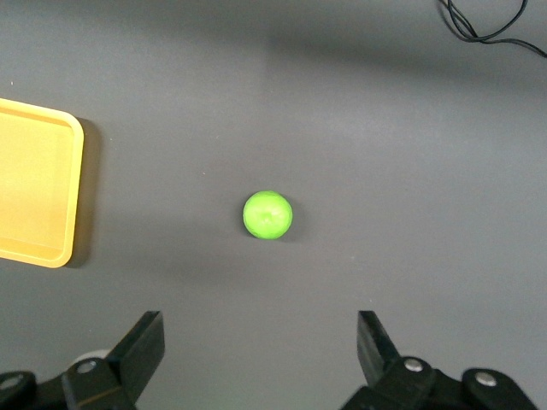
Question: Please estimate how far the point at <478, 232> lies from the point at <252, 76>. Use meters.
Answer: 0.458 m

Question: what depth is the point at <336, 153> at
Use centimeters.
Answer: 54.3 cm

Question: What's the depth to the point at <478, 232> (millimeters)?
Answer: 557 mm

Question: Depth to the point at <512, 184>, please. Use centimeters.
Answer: 54.2 cm

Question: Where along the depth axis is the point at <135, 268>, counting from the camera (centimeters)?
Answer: 58.8 cm

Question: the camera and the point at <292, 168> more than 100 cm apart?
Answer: nope

